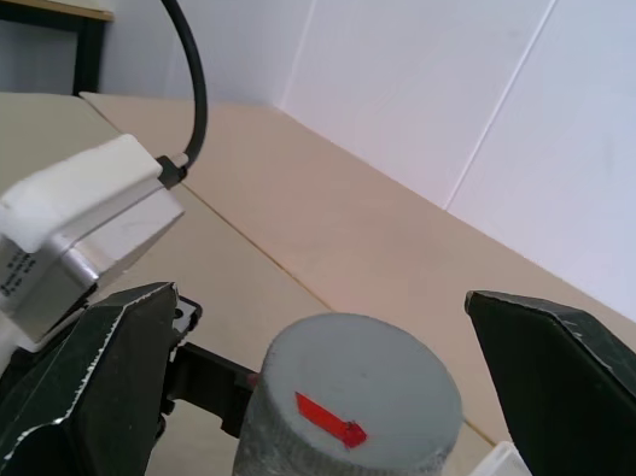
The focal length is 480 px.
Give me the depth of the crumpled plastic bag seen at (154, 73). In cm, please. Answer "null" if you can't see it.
null
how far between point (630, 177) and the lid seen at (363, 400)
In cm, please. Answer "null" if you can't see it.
About 63.0 cm, straight-line.
